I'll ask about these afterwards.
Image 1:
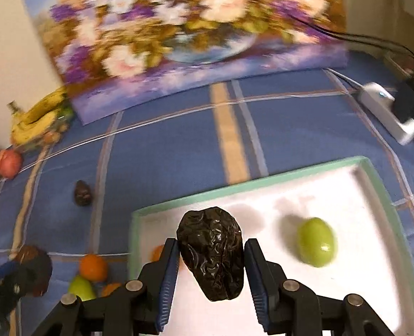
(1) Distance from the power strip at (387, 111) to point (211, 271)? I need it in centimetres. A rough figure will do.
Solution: 34
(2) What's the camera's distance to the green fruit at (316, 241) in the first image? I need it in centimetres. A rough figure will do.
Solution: 17
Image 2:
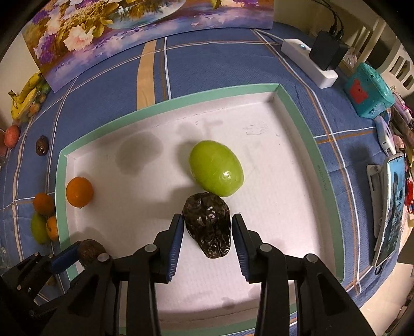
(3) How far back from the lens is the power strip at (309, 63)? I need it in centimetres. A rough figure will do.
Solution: 16
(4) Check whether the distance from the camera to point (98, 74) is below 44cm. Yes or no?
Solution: yes
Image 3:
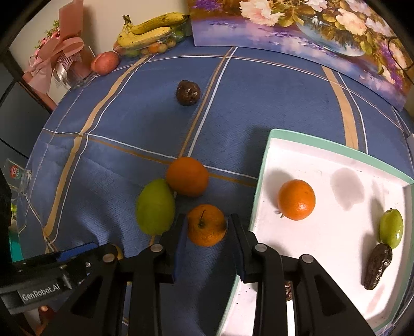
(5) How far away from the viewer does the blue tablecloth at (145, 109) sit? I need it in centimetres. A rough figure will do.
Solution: 21
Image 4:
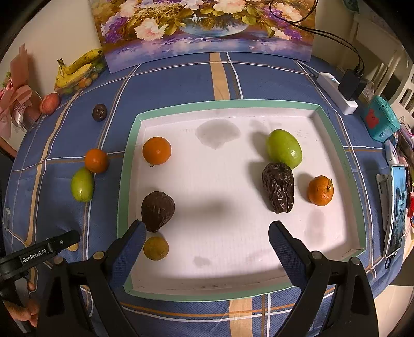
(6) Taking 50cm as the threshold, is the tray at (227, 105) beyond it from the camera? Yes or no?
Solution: no
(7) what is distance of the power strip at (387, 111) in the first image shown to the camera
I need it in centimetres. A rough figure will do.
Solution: 24
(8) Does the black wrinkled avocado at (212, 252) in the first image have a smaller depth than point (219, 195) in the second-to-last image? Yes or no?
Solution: yes
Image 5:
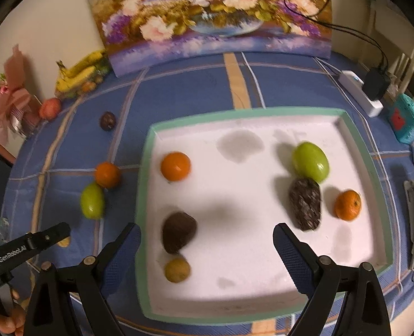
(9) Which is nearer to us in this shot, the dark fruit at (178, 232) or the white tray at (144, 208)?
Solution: dark fruit
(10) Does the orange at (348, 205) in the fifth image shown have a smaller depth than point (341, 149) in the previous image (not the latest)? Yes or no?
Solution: yes
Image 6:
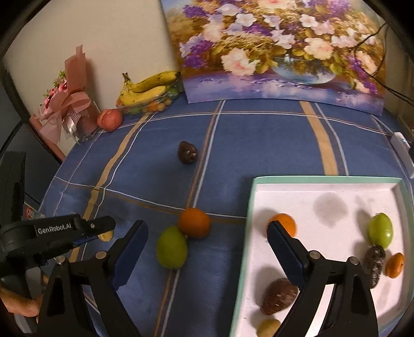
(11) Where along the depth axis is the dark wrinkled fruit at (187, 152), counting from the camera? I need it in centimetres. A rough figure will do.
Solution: 24
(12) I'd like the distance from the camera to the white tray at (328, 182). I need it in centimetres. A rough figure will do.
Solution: 16
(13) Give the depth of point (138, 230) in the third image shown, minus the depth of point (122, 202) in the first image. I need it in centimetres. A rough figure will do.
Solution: -13
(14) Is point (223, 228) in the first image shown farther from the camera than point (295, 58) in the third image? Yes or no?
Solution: no
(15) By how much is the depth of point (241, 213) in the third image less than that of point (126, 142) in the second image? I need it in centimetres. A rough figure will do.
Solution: 2
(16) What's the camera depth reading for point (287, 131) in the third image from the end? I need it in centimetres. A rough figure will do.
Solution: 20
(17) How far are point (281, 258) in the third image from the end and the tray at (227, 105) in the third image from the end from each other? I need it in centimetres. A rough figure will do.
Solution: 19
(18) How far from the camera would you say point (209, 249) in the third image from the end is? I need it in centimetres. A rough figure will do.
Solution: 15
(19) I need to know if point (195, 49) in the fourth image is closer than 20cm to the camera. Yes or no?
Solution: no
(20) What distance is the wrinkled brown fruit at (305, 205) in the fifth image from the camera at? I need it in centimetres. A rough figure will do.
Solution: 14
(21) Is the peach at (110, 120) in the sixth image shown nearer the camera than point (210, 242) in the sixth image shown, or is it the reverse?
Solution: point (210, 242) in the sixth image shown
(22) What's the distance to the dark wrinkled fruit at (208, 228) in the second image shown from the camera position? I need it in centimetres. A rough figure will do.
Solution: 11
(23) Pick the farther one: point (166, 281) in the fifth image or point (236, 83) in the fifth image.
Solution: point (236, 83) in the fifth image
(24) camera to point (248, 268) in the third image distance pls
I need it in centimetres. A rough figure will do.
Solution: 7
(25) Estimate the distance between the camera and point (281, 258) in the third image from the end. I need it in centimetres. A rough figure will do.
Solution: 8
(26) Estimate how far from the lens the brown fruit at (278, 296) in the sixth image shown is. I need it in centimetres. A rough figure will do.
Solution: 10
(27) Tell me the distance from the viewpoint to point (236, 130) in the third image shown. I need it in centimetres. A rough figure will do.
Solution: 17
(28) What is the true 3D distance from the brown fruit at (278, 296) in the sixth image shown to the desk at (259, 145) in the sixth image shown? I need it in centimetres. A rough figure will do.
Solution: 21
